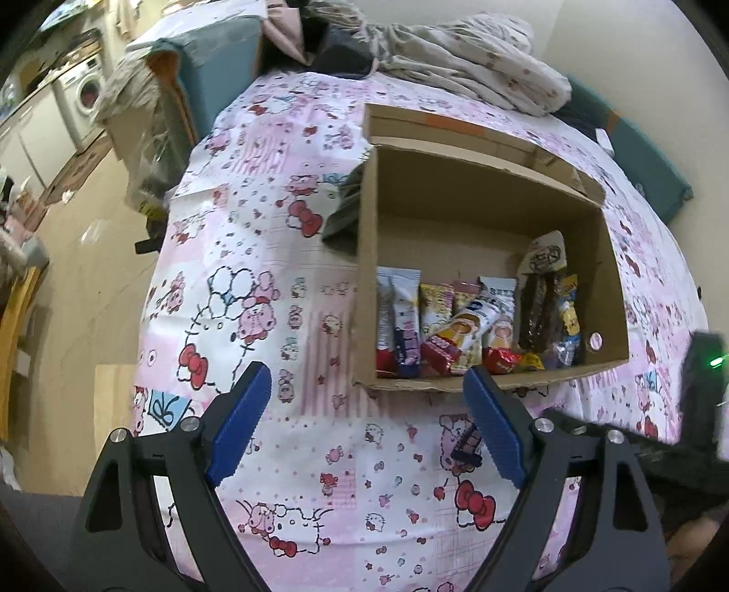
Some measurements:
In this image, the depth of the dark cloth at pixel (342, 210) is roughly 30 cm.
Along the camera's viewing axis, the teal case at pixel (213, 77) is 33 cm out.
The distance from the camera to the spot at pixel (444, 484) is 20 cm.
The distance between the camera and the crumpled blanket at pixel (455, 68) comes out to 68 cm.
The distance between the lens and the spot at pixel (404, 278) is 26 cm.
The segment joining the teal case at pixel (213, 77) and the pink cartoon bedsheet at pixel (273, 227) has a length of 34 cm.
